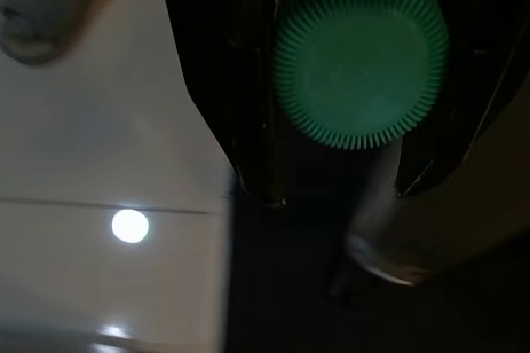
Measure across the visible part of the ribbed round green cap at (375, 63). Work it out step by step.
Actual size ≈ 2.8 cm
Endpoints: (273, 63), (445, 63)
Size in the image = 445 - 273 = 172 px
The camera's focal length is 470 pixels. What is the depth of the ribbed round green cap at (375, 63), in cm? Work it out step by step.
Depth = focal length × actual size / size in the image = 470 × 2.8 / 172 = 7.7 cm
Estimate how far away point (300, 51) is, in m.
0.07
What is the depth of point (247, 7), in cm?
6.7
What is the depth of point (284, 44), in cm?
7.4
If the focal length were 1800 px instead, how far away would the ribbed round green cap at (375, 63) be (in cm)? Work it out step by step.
Depth = focal length × actual size / size in the image = 1800 × 2.8 / 172 = 29.3 cm
